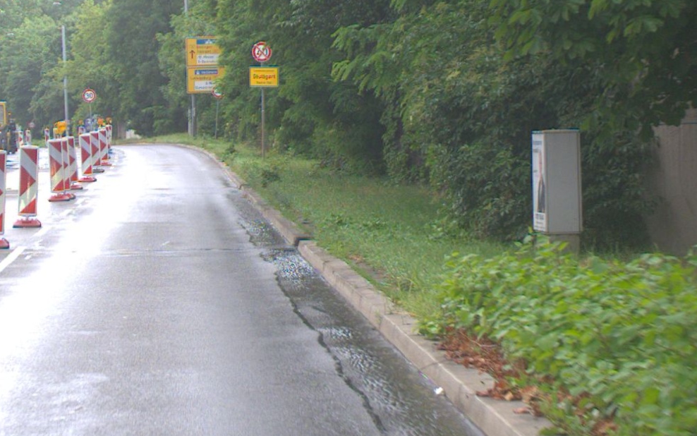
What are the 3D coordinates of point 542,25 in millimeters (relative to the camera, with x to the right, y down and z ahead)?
(1875, -1851, 23532)

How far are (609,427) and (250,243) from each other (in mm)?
19214

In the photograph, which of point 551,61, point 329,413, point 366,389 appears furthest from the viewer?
point 551,61

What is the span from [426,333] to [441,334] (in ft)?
1.01

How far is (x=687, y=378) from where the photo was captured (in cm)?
994

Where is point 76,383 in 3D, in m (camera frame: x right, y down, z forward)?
(-1.63, 0.98, 14.42)

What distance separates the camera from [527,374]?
1278 cm

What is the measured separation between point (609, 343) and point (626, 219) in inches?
665

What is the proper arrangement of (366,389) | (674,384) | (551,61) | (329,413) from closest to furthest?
(674,384) → (329,413) → (366,389) → (551,61)

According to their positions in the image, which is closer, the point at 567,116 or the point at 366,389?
the point at 366,389

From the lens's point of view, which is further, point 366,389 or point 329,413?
point 366,389

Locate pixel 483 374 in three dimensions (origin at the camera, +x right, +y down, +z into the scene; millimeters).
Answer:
(771, 890, 13922)

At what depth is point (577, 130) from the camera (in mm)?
25668

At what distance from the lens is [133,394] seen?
13.7 metres

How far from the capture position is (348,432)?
1227 centimetres

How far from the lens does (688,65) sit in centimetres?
2297

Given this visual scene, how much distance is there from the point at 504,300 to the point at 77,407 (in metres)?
3.15

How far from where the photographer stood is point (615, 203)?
88.3ft

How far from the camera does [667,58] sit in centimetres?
2425

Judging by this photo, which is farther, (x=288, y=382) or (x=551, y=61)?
(x=551, y=61)

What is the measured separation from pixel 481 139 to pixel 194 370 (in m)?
13.3

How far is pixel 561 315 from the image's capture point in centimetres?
1267

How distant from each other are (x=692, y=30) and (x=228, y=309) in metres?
4.71
